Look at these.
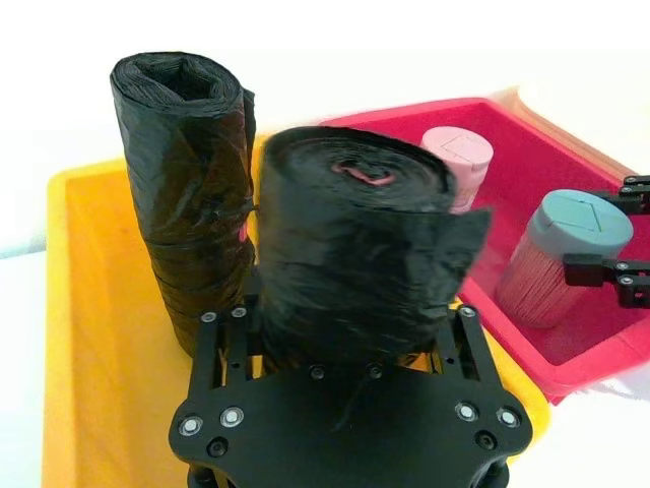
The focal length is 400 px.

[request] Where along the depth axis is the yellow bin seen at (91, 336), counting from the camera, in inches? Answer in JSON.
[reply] {"estimate_in": 8}
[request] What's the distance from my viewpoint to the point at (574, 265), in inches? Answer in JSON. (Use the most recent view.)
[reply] {"estimate_in": 8}
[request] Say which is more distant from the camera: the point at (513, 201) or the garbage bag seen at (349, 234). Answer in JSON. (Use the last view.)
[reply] {"estimate": "point at (513, 201)"}
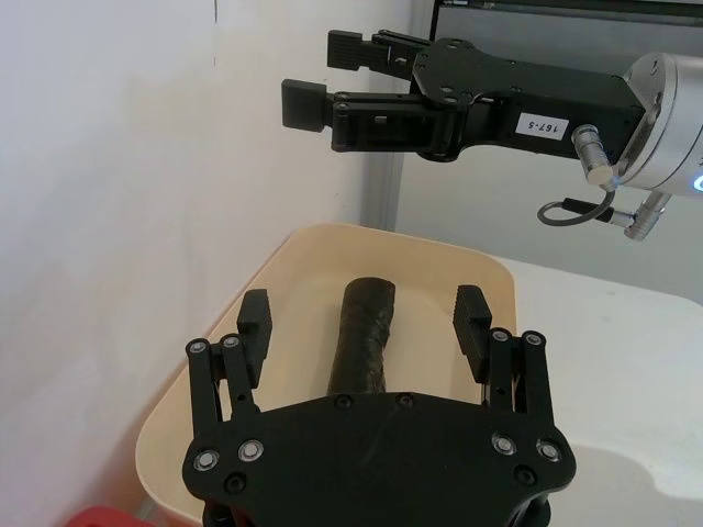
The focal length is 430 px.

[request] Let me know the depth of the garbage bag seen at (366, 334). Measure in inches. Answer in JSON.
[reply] {"estimate_in": 18}
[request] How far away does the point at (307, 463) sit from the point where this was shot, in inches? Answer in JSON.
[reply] {"estimate_in": 4}
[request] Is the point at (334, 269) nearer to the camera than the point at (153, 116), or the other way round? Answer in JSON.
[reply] {"estimate": "point at (153, 116)"}
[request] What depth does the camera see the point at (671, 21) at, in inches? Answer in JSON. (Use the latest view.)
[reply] {"estimate_in": 30}
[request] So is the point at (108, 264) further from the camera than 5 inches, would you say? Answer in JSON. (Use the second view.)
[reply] {"estimate": true}
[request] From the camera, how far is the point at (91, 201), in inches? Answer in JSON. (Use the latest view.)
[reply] {"estimate_in": 8}
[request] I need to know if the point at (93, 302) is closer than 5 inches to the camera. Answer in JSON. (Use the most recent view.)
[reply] {"estimate": false}
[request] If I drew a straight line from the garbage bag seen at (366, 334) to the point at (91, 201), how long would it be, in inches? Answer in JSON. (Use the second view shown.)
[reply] {"estimate_in": 12}
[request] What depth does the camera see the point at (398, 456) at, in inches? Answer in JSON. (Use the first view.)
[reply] {"estimate_in": 4}
